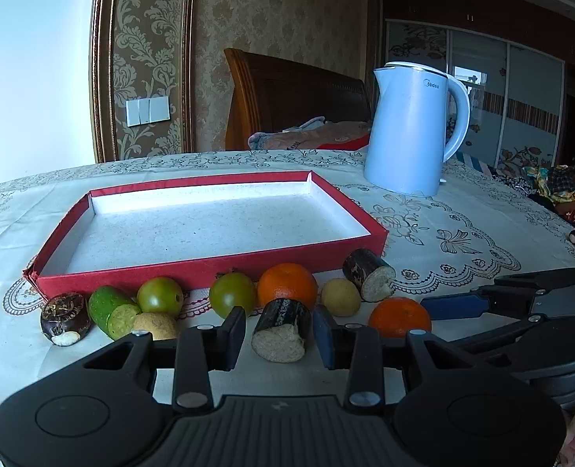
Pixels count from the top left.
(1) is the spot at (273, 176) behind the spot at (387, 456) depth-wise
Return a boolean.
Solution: true
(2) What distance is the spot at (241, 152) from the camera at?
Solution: 0.660 metres
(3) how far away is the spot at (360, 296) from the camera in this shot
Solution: 0.226 metres
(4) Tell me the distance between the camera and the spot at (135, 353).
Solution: 0.077 metres
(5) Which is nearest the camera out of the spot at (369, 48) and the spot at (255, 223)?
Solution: the spot at (255, 223)
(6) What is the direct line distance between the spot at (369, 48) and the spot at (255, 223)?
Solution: 2.884 metres
